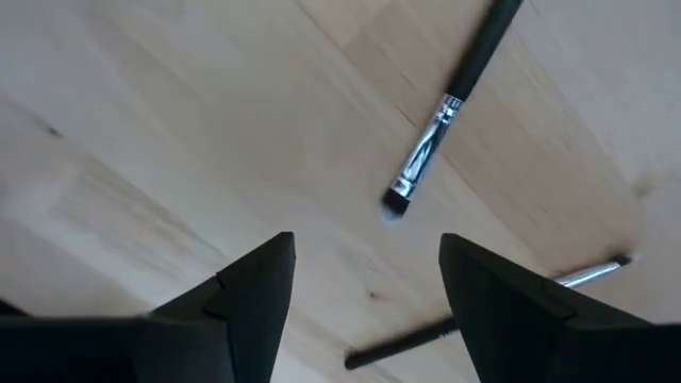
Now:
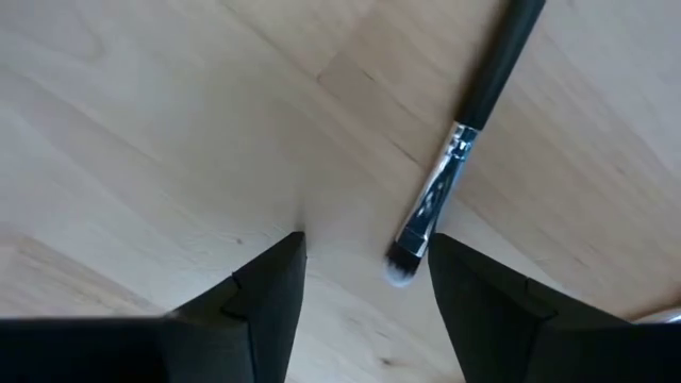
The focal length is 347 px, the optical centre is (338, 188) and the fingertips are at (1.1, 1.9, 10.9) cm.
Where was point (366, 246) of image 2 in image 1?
[364, 192]
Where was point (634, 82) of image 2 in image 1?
[581, 77]
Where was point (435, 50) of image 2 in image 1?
[435, 37]
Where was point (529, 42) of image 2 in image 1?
[505, 37]
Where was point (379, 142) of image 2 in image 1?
[385, 104]
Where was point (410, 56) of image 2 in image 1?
[415, 40]
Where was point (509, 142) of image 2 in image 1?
[485, 116]
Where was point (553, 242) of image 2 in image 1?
[514, 201]
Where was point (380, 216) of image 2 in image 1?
[378, 166]
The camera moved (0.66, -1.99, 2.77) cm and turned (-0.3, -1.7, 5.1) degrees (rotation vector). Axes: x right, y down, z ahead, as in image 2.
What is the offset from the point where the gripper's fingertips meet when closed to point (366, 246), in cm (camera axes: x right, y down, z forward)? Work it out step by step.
In image 1: (364, 192)
Lens distortion: small
Without the rotation = (364, 192) rotated by (0.3, 1.7, -5.1) degrees = (375, 187)
Parallax in y = 187 - 246 = -59 px
Pixels from centre = 187 - 188 = -1 px
Depth = (focal length · move down - pixels from centre · move ahead) / parallax = (347 · (-1.99) - (-1) · 2.77) / (-59) = (-690.53 - (-2.77)) / (-59) = -687.76 / (-59) = 11.7 cm
Right of the camera = (x - centre x) · depth / focal length = (366 - 338) · 11.7 / 347 = 0.9 cm
Down from the camera = (y - centre y) · depth / focal length = (246 - 188) · 11.7 / 347 = 2.0 cm
Offset = (right, down, depth) - fingertips = (0.9, 2.0, 11.7) - (1.1, 1.9, 10.9) = (-0.2, 0.1, 0.8) cm
Would the fingertips close on that exact spot? maybe
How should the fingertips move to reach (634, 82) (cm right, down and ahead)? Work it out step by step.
In image 1: (581, 77)
Lens distortion: small
Without the rotation = (581, 77) rotated by (0.3, 1.7, -5.1) degrees = (586, 50)
Parallax in x = 586 - 634 = -48 px
Pixels from centre = 586 - 338 = 248 px
Depth = (focal length · move right - pixels from centre · move ahead) / parallax = (347 · 0.66 - 248 · 2.77) / (-48) = (229.02 - 686.96) / (-48) = -457.94 / (-48) = 9.5 cm
Right of the camera = (x - centre x) · depth / focal length = (634 - 338) · 9.5 / 347 = 8.1 cm
Down from the camera = (y - centre y) · depth / focal length = (82 - 188) · 9.5 / 347 = -2.9 cm
Offset = (right, down, depth) - fingertips = (8.1, -2.9, 9.5) - (1.1, 1.9, 10.9) = (7.0, -4.8, -1.4) cm
Would the fingertips close on that exact spot? no
